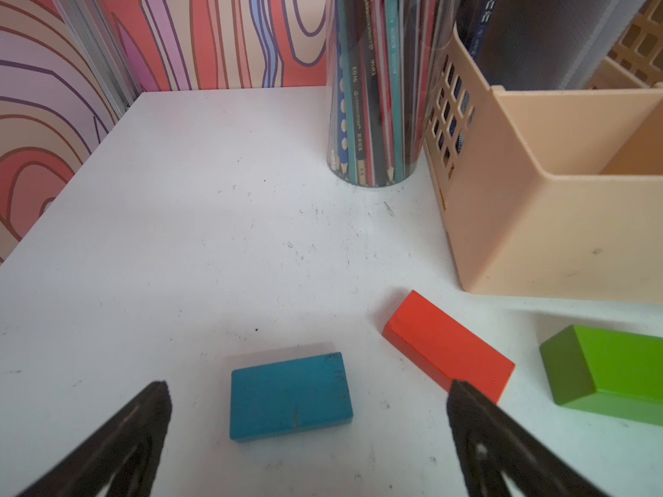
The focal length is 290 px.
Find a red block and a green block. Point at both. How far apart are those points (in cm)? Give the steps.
Red block: pixel (431, 339), depth ≈ 15.6 cm
Green block: pixel (643, 378), depth ≈ 12.5 cm
Gap in the image plane ≈ 8.0 cm
Depth gap = 15.6 - 12.5 = 3.1 cm
Total distance = √(gap in the image plane² + depth gap²) = √(8.0² + 3.1²) = 8.6 cm
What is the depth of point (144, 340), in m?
0.18
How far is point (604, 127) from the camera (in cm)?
15.3
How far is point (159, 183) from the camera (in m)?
0.28
